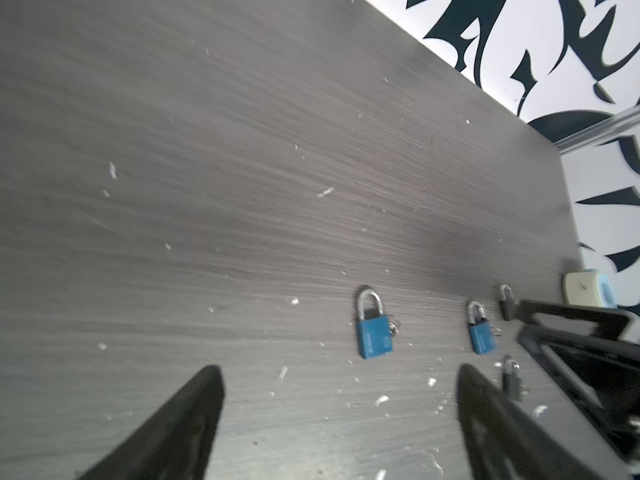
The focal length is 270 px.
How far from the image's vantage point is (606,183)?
0.622m

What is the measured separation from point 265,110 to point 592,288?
628 mm

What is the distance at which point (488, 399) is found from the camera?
8.0 centimetres

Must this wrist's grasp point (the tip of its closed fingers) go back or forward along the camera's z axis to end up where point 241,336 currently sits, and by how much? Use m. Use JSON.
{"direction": "forward", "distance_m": 0.137}

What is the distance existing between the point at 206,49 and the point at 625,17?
27.36 inches

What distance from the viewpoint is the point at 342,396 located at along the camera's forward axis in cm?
26.2

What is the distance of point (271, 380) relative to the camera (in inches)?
9.31

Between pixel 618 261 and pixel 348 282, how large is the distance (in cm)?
72.1

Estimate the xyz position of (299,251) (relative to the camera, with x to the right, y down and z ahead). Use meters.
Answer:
(-0.019, 0.010, 0.272)

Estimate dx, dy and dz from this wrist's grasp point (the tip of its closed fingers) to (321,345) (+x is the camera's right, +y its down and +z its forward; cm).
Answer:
(-0.2, 4.7, 16.7)

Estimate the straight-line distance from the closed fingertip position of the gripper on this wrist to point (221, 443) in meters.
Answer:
0.169

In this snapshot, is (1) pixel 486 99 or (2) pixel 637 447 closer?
(2) pixel 637 447

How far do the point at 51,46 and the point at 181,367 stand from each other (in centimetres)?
25.0

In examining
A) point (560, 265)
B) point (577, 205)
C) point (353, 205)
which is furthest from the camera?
point (577, 205)

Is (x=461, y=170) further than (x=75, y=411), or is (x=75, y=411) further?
(x=461, y=170)

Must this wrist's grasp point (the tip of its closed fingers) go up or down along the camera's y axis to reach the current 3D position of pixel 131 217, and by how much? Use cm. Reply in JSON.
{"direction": "up", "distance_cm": 6.4}

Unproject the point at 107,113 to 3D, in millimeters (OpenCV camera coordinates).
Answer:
(-170, -95, 221)

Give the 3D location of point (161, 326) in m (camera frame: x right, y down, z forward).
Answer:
(-0.118, 0.060, 0.209)

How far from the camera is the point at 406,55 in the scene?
0.436 metres

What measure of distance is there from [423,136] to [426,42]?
0.234 metres

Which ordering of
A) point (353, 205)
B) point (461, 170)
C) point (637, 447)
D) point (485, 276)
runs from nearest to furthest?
point (637, 447)
point (353, 205)
point (485, 276)
point (461, 170)

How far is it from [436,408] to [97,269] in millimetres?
352

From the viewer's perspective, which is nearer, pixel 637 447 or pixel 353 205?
pixel 637 447

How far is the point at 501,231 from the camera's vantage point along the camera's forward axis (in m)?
0.455

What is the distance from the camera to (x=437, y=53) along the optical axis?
0.518 meters

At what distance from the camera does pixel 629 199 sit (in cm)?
58.2

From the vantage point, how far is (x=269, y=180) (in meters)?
0.273
